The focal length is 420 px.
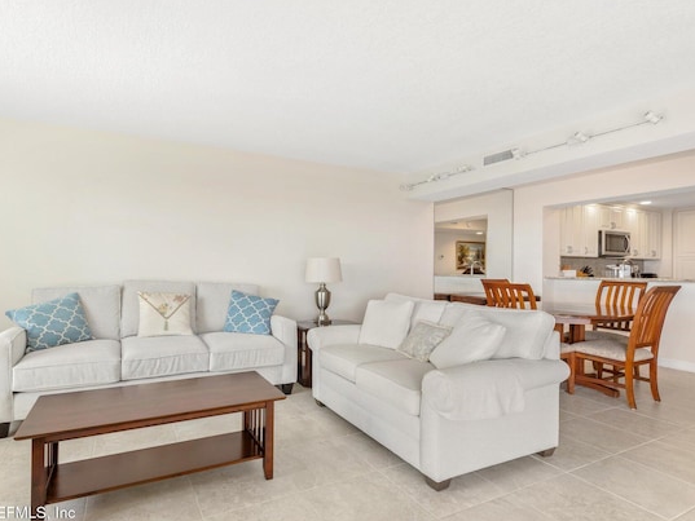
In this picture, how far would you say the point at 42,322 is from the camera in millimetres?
3169

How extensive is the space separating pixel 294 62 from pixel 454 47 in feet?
3.09

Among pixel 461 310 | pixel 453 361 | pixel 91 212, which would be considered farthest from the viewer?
pixel 91 212

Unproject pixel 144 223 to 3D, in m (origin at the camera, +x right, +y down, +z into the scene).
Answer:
(-1.98, -0.37, 4.06)

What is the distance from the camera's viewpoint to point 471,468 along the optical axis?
2.22 m

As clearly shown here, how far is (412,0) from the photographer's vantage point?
6.34ft

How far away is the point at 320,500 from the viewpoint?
6.84ft

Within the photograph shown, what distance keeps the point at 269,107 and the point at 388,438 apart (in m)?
2.54

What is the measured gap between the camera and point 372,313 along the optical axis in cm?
363

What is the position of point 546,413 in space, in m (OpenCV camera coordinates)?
(1.20, 0.92, 2.50)

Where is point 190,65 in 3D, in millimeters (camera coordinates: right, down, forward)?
(-967, -1207, 2573)

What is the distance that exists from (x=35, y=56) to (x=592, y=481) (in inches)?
158

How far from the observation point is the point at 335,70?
8.59ft

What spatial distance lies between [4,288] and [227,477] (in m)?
2.76

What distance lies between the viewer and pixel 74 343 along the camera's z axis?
3.28m

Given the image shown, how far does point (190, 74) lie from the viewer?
8.84 ft

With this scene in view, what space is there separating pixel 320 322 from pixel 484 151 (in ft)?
8.11

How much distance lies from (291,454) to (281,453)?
7 centimetres

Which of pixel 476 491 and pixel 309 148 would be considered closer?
pixel 476 491

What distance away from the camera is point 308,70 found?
2.62m

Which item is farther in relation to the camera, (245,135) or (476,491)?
(245,135)

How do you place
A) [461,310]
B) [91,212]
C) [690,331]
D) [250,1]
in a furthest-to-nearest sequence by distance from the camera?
[690,331] → [91,212] → [461,310] → [250,1]

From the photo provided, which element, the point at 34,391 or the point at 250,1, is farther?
the point at 34,391
